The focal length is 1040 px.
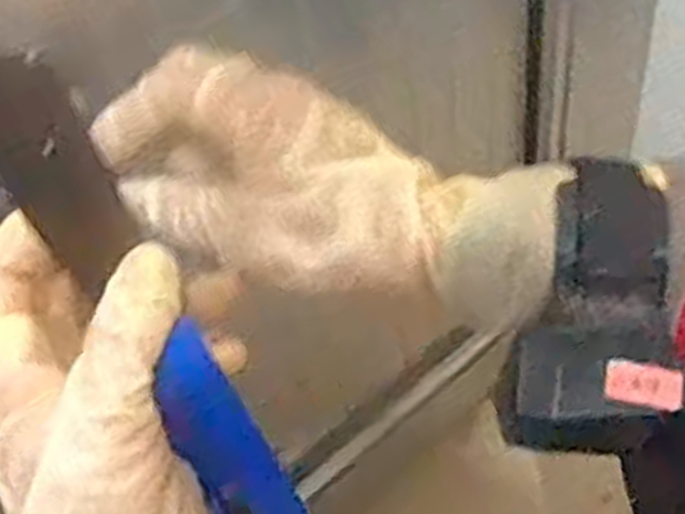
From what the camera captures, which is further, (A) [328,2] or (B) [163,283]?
(A) [328,2]

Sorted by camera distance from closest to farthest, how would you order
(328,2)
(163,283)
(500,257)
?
(163,283) < (500,257) < (328,2)

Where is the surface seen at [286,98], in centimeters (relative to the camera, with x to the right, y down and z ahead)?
(-1.7, -5.0, 33.0)

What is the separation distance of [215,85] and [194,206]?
3.8cm

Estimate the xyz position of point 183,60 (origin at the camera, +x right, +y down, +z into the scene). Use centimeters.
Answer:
(-5.4, -6.7, 36.0)

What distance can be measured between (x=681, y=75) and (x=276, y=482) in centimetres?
45.4

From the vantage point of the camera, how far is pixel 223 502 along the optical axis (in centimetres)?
34.1

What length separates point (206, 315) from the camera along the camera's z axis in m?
0.339

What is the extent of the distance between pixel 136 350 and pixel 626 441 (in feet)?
0.475

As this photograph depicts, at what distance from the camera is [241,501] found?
13.43 inches

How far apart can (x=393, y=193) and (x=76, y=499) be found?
12.9 cm

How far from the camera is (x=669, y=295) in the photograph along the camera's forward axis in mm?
318

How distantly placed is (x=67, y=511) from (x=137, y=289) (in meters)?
0.064

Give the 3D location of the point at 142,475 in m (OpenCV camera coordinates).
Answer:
(-0.055, 0.060, 0.296)

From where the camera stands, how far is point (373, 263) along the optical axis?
33.0 centimetres

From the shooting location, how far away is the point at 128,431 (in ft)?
0.961

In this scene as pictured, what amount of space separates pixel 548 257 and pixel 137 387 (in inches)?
5.08

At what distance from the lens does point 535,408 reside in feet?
0.998

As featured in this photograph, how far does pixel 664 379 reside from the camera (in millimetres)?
308

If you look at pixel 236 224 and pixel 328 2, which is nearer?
pixel 236 224

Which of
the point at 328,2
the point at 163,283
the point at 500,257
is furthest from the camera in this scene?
the point at 328,2

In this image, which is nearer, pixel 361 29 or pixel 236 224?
pixel 236 224

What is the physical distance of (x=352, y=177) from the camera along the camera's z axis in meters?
0.325
